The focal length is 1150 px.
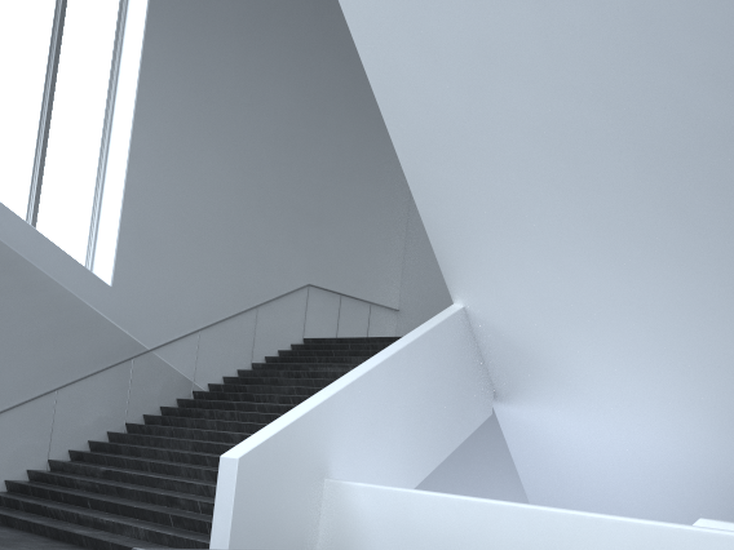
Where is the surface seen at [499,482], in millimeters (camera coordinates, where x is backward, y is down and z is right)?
(-22766, 4167, 2662)

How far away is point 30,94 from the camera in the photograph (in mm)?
18525

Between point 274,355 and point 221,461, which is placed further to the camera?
point 274,355

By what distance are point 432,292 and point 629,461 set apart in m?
9.51

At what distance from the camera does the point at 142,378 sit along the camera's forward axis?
64.3 ft

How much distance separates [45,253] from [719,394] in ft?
34.0

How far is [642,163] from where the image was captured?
37.7 feet

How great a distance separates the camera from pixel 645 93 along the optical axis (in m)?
10.8

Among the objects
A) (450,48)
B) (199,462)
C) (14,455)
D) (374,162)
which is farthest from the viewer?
(374,162)

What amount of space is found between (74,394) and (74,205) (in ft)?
10.3

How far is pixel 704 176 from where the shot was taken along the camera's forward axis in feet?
35.9

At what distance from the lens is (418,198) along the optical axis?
15.6 metres

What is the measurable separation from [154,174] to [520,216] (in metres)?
8.12

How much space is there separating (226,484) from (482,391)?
696 cm

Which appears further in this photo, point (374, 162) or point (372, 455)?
point (374, 162)

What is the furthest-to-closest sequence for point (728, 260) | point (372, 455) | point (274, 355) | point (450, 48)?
point (274, 355)
point (372, 455)
point (450, 48)
point (728, 260)

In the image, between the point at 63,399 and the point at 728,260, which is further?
the point at 63,399

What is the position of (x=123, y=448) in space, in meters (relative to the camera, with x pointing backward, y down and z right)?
(-17.73, 2.67, -3.72)

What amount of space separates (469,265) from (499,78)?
159 inches

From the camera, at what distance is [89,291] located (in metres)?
18.7

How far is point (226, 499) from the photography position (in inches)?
453

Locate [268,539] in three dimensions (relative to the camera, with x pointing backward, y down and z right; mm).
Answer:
(-12076, 2791, -1040)

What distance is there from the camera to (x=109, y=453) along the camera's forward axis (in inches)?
714
